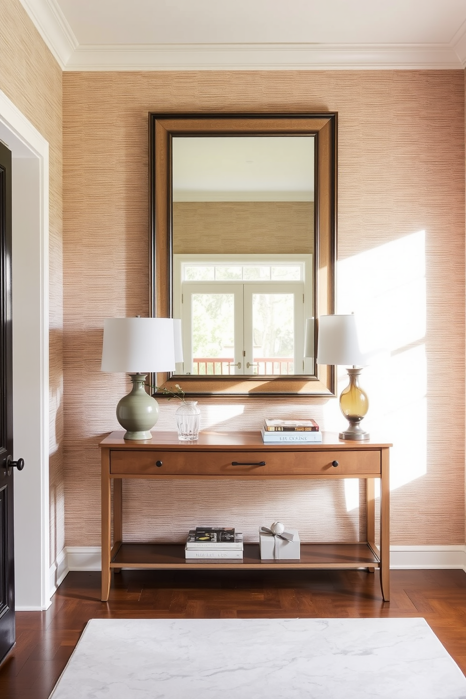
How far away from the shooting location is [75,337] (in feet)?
10.3

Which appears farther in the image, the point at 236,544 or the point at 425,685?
the point at 236,544

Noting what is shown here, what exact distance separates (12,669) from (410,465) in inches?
87.7

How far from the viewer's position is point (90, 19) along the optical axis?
279 centimetres

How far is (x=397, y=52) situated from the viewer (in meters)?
3.07

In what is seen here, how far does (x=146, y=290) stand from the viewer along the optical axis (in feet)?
10.3

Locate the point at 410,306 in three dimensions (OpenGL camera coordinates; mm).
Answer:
(1024, 245, -3143)

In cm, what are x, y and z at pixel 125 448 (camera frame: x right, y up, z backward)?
(-54, -49, -271)

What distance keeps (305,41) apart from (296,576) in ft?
9.71

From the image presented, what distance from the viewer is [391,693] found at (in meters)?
2.02

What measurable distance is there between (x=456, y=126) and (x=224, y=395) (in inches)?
80.2

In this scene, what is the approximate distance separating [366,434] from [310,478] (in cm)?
38

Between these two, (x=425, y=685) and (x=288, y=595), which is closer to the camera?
(x=425, y=685)

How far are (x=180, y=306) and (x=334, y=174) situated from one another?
1.14 m

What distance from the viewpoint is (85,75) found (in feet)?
10.2

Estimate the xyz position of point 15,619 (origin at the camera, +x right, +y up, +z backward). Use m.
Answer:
(-1.00, -1.24, -2.50)

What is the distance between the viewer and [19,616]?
8.62ft

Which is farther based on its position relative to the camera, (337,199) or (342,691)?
(337,199)

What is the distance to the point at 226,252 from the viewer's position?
3.09 m

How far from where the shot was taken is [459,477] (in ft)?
10.4

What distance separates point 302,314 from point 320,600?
59.2 inches
